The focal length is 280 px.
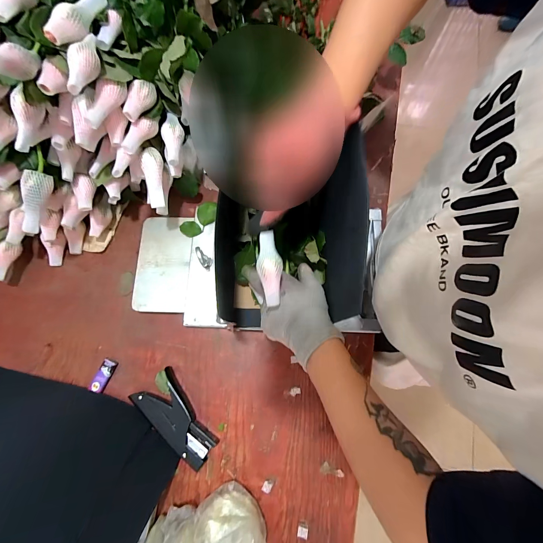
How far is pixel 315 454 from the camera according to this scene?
0.437 metres

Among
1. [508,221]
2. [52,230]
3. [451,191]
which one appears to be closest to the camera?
[508,221]

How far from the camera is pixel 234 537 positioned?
343mm

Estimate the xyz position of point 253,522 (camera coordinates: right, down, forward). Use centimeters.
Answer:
(-2.3, 32.8, 36.9)

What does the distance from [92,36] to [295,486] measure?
26.17 inches

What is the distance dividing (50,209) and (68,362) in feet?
0.858

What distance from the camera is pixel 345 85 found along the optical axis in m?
0.269

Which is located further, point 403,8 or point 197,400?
point 197,400

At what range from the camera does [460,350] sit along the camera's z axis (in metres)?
0.204

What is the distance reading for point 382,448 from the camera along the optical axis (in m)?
0.265

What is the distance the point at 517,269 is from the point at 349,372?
0.600 feet

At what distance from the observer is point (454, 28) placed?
1.844 m

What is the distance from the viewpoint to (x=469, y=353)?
0.640 ft

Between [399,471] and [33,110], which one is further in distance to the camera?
[33,110]

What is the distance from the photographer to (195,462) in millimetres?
418

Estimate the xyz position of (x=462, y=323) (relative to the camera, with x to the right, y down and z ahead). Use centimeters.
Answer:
(13.5, 3.7, 20.0)

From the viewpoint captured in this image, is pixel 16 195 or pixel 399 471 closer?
pixel 399 471

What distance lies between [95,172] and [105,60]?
0.490 ft

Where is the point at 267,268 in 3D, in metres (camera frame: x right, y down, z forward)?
(-0.005, -0.003, 0.322)

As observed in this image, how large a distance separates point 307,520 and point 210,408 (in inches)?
8.42

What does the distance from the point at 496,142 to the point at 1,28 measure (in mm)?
515

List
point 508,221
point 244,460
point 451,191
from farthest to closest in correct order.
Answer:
point 244,460
point 451,191
point 508,221

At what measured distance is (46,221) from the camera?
48.0 centimetres
